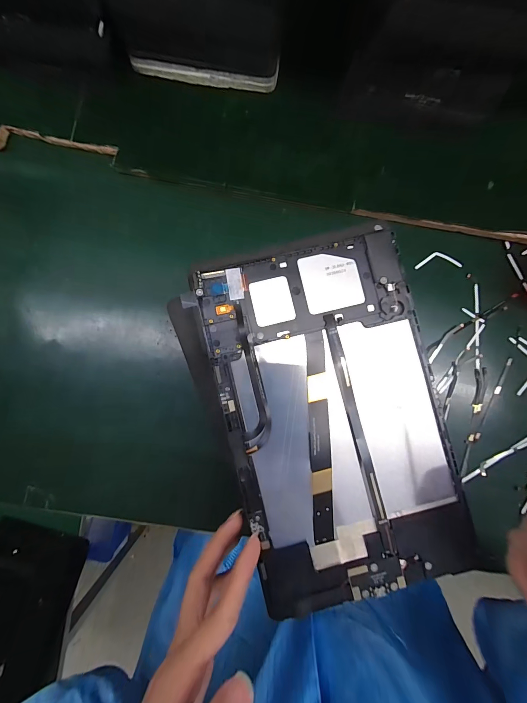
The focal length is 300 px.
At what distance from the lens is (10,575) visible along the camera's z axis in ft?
1.229

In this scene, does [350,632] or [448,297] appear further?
[448,297]

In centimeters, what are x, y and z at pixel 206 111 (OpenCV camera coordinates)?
(-6.1, -25.9, 32.0)

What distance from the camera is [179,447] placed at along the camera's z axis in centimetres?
30.4

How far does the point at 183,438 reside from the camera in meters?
0.303

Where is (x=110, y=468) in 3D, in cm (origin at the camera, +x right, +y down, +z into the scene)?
(-15.7, 12.0, 30.5)

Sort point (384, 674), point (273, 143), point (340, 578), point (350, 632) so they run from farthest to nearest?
point (273, 143)
point (350, 632)
point (384, 674)
point (340, 578)

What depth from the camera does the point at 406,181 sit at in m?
0.328

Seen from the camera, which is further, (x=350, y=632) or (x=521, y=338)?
(x=521, y=338)

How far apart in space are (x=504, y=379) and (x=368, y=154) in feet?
0.932

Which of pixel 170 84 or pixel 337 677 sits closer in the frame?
pixel 337 677

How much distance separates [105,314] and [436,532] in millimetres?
345

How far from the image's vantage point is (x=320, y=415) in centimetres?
20.5

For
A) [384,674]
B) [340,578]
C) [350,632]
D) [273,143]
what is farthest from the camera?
[273,143]

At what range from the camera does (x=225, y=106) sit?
1.054ft

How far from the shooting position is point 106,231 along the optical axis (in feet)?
1.032

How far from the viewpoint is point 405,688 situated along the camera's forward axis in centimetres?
22.7

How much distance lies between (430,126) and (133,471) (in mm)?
483

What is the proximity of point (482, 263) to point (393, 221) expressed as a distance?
0.356ft

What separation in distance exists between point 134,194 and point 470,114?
0.361m

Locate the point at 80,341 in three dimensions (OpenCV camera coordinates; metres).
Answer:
(-0.190, -0.010, 0.308)

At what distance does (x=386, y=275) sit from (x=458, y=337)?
0.171m

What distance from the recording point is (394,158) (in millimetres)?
328
